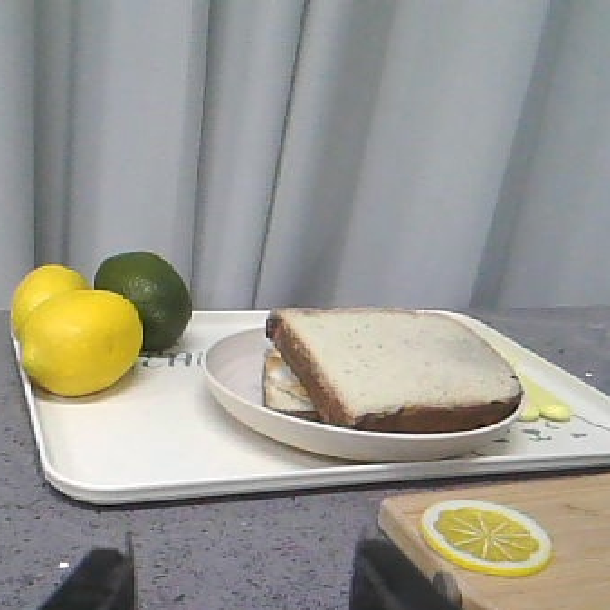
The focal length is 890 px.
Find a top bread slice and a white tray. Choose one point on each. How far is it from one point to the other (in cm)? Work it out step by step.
Top bread slice: pixel (379, 370), depth ≈ 50.1 cm
White tray: pixel (151, 438), depth ≈ 50.2 cm
Gap in the image plane ≈ 13.5 cm
Depth gap = 50.2 − 50.1 = 0.1 cm
Distance = √(gap in the image plane² + depth gap²) = √(13.5² + 0.1²) = 13.5 cm
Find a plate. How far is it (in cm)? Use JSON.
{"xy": [234, 361], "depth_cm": 60.9}
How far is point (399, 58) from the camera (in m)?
0.76
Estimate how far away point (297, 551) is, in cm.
41.4
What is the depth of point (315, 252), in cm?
79.1
